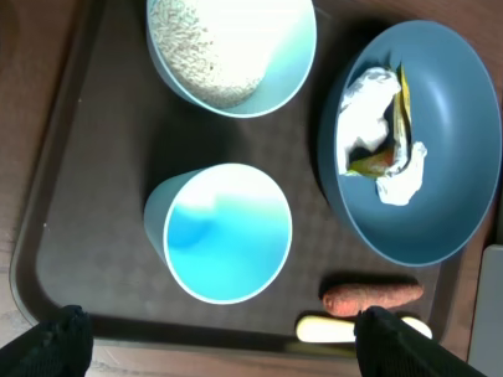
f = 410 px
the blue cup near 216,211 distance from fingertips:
0.200 meters
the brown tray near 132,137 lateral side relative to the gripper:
Left
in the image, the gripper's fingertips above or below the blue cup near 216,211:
Below
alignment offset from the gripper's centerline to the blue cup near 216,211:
Left: 0.003 meters, then down: 0.074 meters
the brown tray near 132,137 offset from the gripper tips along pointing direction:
0.192 meters
